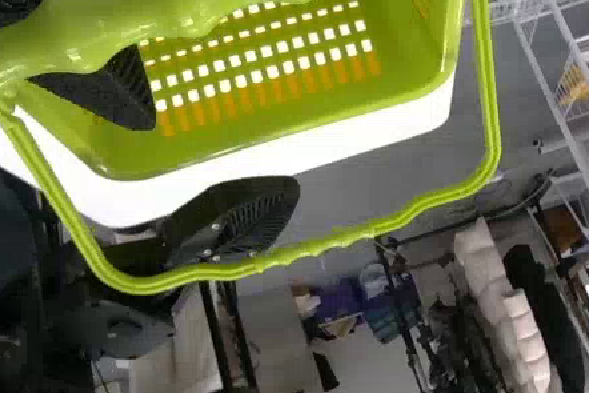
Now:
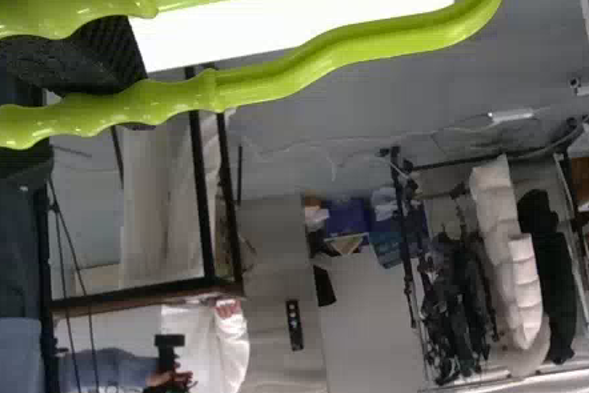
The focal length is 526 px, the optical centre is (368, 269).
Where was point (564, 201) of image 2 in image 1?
[546, 251]
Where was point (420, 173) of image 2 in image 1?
[404, 247]
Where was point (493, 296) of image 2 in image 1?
[497, 355]
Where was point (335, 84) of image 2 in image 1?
[315, 179]
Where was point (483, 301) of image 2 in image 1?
[488, 362]
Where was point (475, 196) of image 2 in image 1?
[461, 261]
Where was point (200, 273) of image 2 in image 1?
[215, 386]
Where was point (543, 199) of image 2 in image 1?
[526, 252]
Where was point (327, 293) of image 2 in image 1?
[329, 378]
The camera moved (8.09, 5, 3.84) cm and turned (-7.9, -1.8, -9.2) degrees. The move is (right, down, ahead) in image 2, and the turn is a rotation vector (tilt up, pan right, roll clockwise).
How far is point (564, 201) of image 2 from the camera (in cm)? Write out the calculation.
Match in image 1: (546, 251)
Lens distortion: small
Without the rotation = (546, 251) rotated by (7.9, 1.8, 9.2) degrees = (573, 208)
Shift in x = 573 - 564 = 9 px, too small to triangulate
Estimated depth ≈ 379.2 cm
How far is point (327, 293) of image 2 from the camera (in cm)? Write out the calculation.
Match in image 1: (329, 378)
Lens distortion: small
Without the rotation = (329, 378) rotated by (7.9, 1.8, 9.2) degrees = (335, 298)
Shift in x = 335 - 327 = 8 px, too small to triangulate
Estimated depth ≈ 500.5 cm
